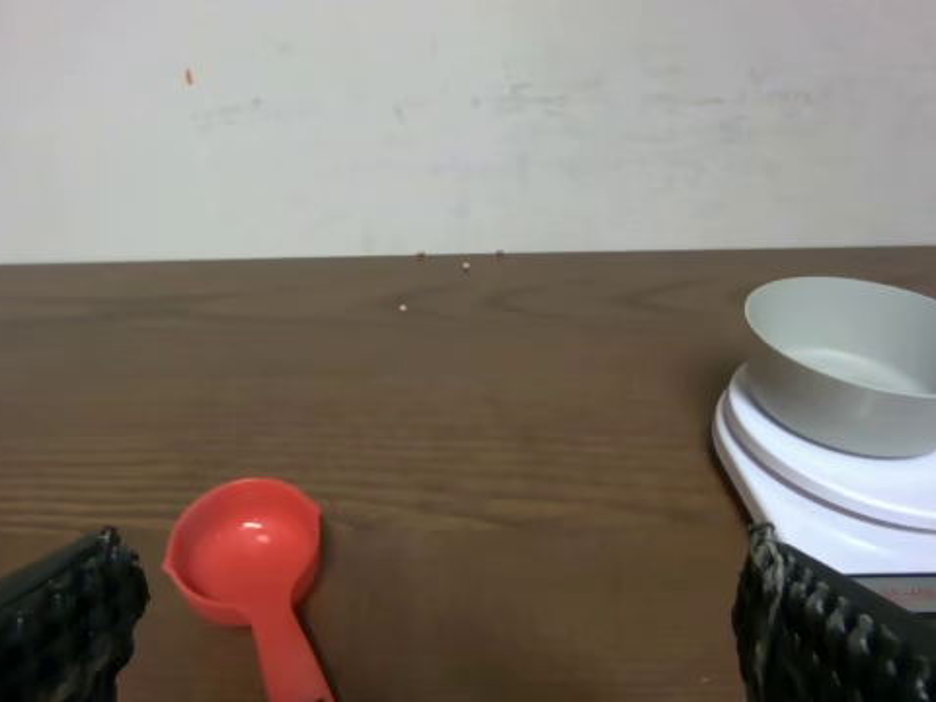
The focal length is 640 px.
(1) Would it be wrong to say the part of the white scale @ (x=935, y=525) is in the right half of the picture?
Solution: no
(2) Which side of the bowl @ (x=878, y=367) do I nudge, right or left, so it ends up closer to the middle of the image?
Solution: right
